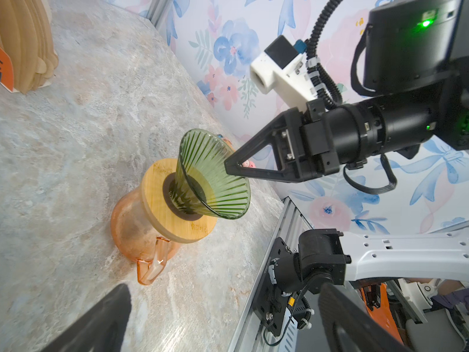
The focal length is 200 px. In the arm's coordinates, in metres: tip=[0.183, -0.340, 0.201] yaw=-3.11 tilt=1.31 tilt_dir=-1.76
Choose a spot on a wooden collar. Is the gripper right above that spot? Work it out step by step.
Wooden collar: at (160, 194)
Spot straight below the gripper: (104, 342)
Offset right in the image ≈ -0.016 m (measured in the arm's xy plane; from this camera angle, the point appears right of the landing spot)
Offset up in the image ≈ 0.108 m
Image right, in the arm's axes = (cos(yaw), sin(yaw)) = (cos(-3.11), sin(-3.11)) = (-1.000, -0.032)
Image up, in the arm's axes = (-sin(yaw), cos(yaw)) = (0.032, -1.000)
Move = offset right * image right + offset up * image up = -0.016 * (-1.000, -0.032) + 0.108 * (0.032, -1.000) = (0.019, -0.107) m
Target = tip + move = (0.183, -0.340) + (0.019, -0.107) = (0.202, -0.447) m
Length of the move = sqrt(0.019^2 + (-0.107)^2) = 0.109 m
Lined up (within 0.02 m)? 0.109 >= 0.02, so no
